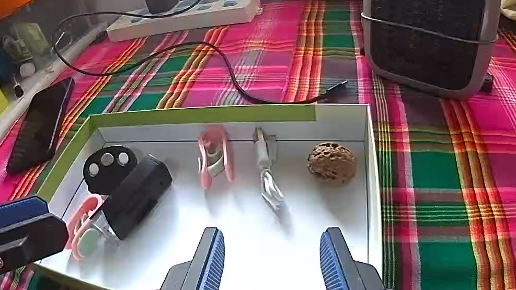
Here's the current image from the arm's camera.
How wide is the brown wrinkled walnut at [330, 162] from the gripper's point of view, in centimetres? About 3.1 cm
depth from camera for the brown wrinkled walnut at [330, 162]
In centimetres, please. About 19.3 cm
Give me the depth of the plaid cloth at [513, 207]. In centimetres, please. About 17.2 cm
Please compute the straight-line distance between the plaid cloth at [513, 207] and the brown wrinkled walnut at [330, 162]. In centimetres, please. About 13.6 cm
